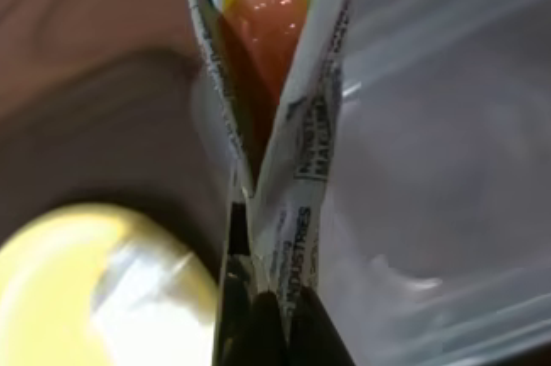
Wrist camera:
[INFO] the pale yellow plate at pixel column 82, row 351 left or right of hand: left
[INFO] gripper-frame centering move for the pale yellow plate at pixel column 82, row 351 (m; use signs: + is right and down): [-0.114, 0.177]
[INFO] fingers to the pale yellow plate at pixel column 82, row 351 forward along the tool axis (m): 0.167
